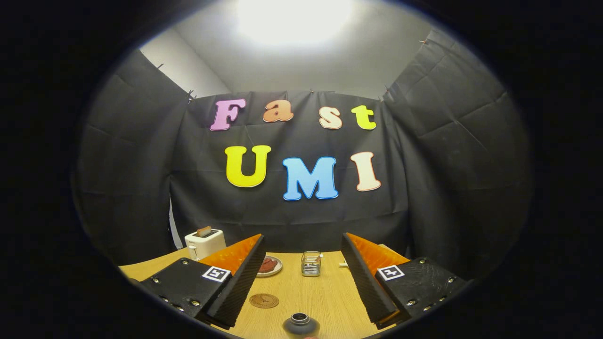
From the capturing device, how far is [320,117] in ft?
3.563

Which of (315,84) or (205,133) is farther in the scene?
(315,84)

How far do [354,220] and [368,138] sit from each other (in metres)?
0.651

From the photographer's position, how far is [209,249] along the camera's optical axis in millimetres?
505

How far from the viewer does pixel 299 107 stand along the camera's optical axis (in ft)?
3.669

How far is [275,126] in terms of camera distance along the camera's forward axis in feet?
3.550

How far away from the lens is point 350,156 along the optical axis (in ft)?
3.245

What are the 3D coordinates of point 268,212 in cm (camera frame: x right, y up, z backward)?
(-22.9, -26.2, -92.4)

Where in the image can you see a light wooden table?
(324,297)

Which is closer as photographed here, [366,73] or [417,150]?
[417,150]

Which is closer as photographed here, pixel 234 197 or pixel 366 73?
pixel 234 197

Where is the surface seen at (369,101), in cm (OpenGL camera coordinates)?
(55.6, 72.7, -110.2)

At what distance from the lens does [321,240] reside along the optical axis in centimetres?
85.8

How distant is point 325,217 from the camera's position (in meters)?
0.892

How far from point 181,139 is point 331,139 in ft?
4.299

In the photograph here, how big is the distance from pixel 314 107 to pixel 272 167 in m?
0.639

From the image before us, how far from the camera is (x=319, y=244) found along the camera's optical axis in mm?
854

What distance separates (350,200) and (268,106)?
3.402 ft
